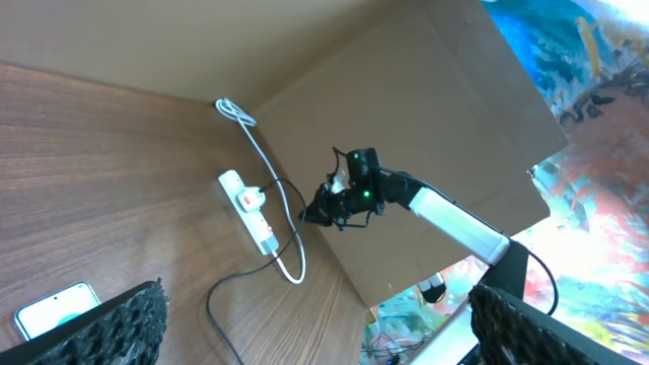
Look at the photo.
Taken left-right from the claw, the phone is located 263 mm left.
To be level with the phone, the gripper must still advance 150 mm.
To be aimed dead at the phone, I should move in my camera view down.
